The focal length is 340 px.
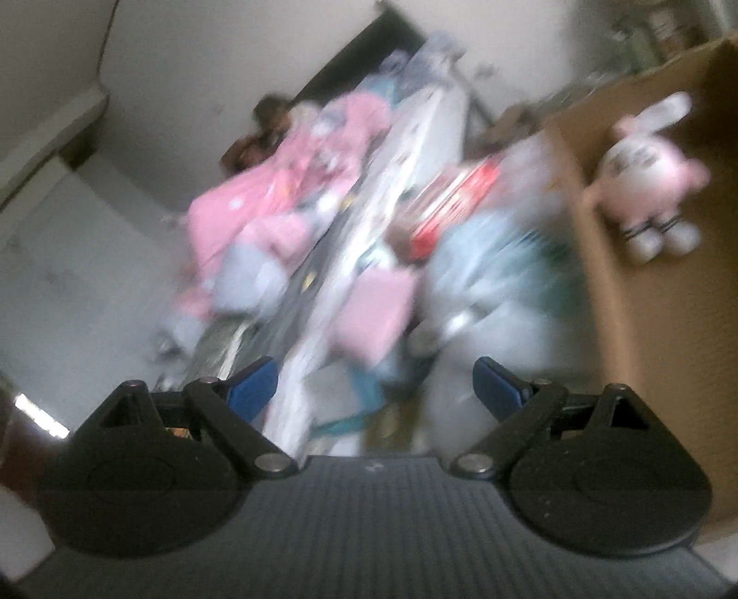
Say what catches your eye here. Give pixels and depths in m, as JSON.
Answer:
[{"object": "cardboard box", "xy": [646, 349], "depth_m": 0.200}]

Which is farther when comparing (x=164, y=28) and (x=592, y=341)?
(x=164, y=28)

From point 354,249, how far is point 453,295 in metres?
0.373

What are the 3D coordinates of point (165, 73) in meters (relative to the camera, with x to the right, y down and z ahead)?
(-1.678, -1.687, 2.003)

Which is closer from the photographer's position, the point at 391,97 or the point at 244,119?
the point at 391,97

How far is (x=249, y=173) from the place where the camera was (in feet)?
4.269

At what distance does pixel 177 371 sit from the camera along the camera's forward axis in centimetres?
118.1

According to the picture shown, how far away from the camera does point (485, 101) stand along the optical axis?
5.543 feet

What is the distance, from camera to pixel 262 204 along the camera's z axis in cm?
121.5

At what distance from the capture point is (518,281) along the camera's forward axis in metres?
0.241

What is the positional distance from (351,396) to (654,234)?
363mm

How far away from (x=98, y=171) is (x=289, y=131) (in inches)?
101.85

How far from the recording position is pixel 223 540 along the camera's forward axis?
0.121 ft

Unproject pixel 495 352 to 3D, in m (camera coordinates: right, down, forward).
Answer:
(0.082, 0.047, 0.222)

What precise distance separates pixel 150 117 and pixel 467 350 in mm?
3386

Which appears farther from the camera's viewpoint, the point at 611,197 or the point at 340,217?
the point at 340,217

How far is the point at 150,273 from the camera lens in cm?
254.6

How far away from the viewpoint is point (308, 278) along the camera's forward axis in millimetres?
763
